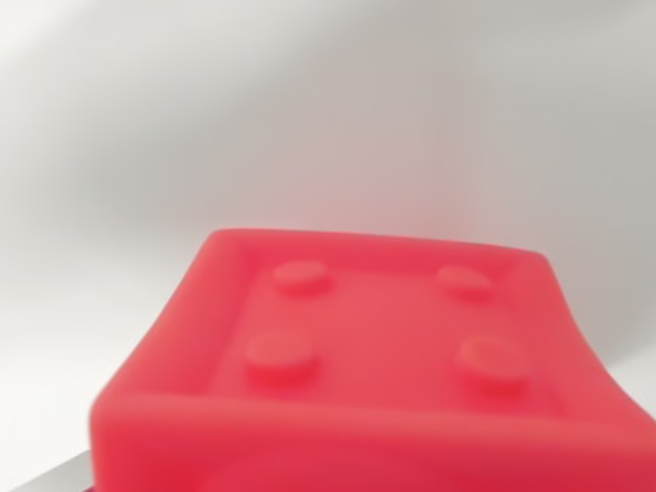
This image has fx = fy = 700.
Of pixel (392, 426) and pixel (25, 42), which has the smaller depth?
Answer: pixel (392, 426)
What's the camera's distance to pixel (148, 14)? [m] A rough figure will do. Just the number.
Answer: 0.13
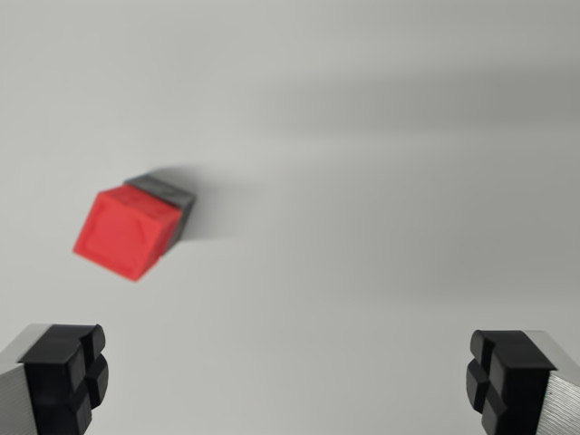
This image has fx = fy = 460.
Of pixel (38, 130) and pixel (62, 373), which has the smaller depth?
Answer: pixel (62, 373)
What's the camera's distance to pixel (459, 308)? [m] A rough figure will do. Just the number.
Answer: 0.47
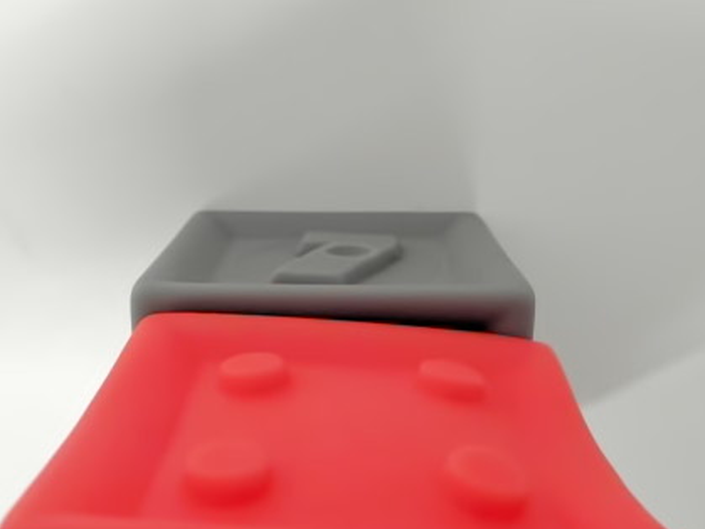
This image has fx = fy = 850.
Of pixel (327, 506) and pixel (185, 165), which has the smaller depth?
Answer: pixel (327, 506)
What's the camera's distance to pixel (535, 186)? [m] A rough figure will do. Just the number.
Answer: 0.16
